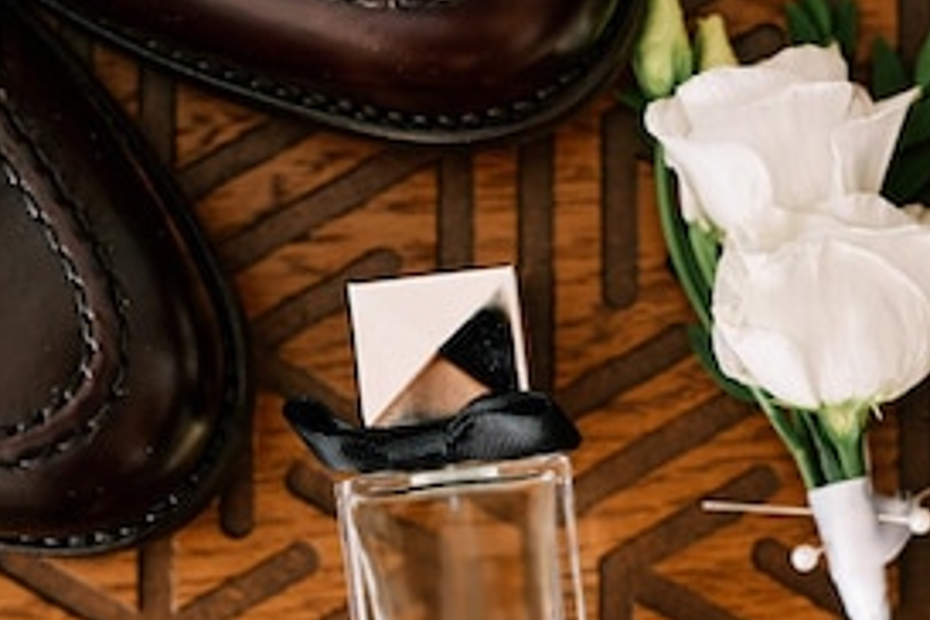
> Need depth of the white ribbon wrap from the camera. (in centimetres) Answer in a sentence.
Looking through the camera, the white ribbon wrap is about 44.3 centimetres away.
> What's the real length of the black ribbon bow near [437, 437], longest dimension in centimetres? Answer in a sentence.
End to end, the black ribbon bow near [437, 437] spans about 4.3 centimetres.
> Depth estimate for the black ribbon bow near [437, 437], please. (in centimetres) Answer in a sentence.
The distance between the lens and the black ribbon bow near [437, 437] is 44.6 centimetres.
